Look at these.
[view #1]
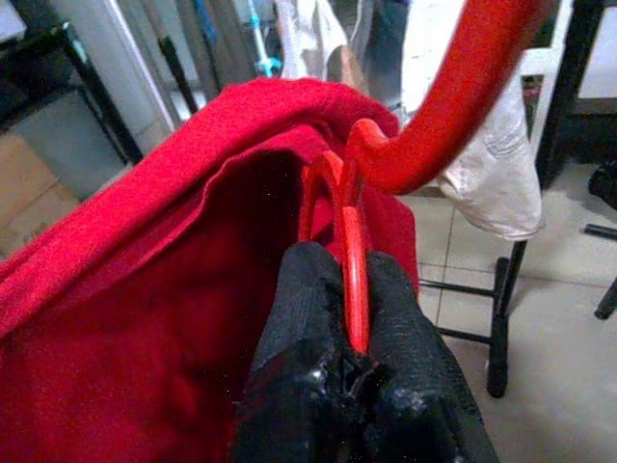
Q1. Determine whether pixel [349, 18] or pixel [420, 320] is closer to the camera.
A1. pixel [420, 320]

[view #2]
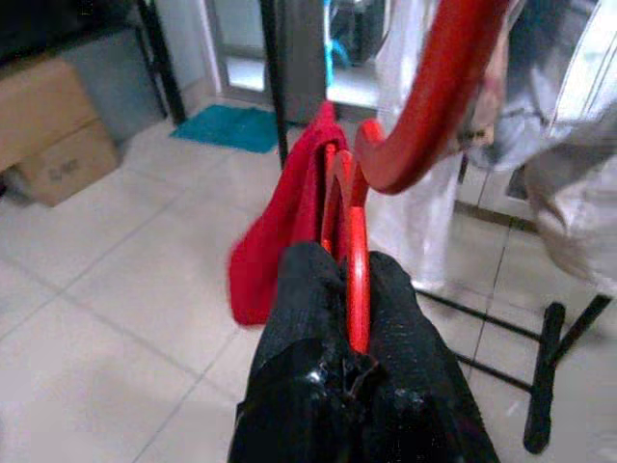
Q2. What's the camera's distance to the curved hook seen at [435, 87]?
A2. 4.9 centimeters

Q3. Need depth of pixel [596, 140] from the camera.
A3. 44.0 centimeters

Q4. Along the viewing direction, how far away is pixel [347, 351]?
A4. 6.1 centimeters

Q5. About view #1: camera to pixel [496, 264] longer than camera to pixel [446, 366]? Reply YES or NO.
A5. YES

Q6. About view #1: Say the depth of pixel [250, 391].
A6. 6.0 centimeters

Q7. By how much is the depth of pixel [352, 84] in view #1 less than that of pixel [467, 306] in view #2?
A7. 44.5 centimeters

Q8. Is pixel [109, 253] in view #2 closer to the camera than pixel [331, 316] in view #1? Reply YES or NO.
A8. NO

